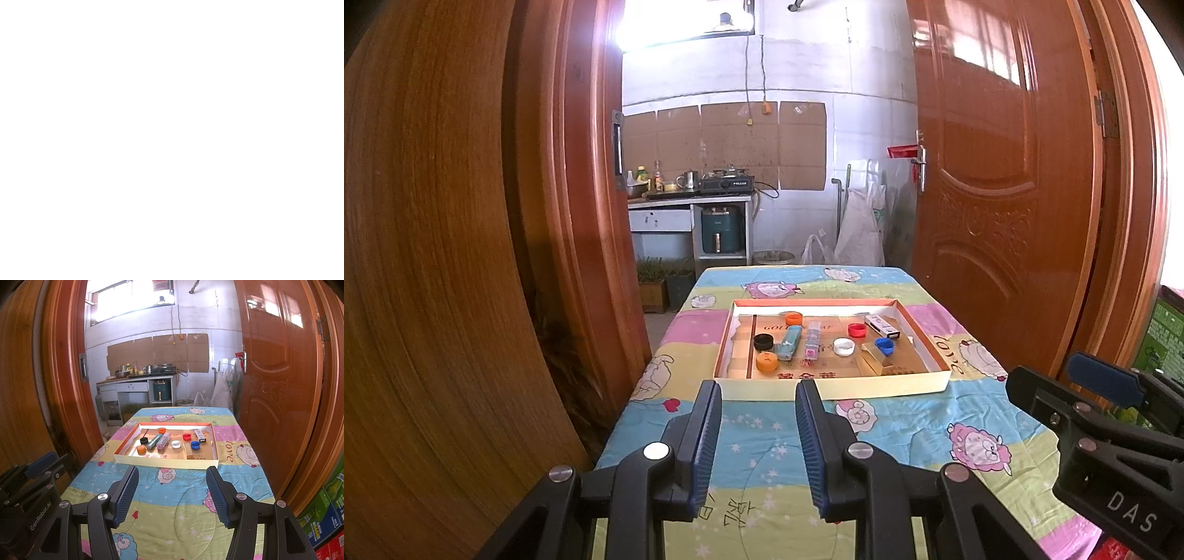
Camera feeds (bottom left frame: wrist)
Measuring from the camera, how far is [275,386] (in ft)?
1.954

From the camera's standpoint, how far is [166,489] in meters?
0.300

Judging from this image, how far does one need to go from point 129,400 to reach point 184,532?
90.84 inches

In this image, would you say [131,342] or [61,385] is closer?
[61,385]

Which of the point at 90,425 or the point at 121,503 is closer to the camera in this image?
the point at 121,503

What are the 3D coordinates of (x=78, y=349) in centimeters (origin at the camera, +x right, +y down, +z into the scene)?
(-30.1, -23.5, 34.3)

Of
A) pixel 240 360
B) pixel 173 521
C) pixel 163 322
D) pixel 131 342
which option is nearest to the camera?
pixel 173 521

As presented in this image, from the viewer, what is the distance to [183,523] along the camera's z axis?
21.5cm

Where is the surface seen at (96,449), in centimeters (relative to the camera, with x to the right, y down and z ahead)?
(-27.7, 10.2, 45.6)

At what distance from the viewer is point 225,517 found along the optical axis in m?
0.062

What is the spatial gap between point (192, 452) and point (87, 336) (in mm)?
3143

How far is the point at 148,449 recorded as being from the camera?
17.90 inches

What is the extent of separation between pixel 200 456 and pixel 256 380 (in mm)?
772

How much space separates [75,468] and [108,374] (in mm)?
2502

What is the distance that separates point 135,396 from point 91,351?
4.817 feet

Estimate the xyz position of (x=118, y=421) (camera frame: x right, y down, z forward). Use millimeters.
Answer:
(-891, 9, 2223)

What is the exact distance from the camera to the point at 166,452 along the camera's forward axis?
436mm

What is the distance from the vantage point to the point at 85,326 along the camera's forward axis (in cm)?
210.5

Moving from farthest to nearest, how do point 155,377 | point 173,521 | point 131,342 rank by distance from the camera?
point 131,342, point 155,377, point 173,521

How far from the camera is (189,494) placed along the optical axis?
28.1cm

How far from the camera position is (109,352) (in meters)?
2.277

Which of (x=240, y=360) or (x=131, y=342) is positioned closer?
(x=240, y=360)

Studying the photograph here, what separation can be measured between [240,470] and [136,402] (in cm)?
216.6
